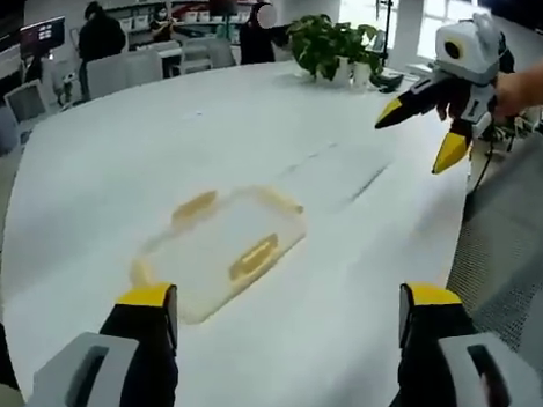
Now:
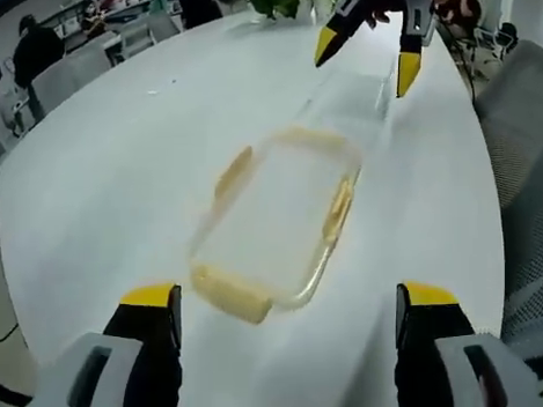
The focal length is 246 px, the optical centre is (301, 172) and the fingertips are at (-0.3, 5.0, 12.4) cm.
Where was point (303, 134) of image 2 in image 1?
[266, 194]
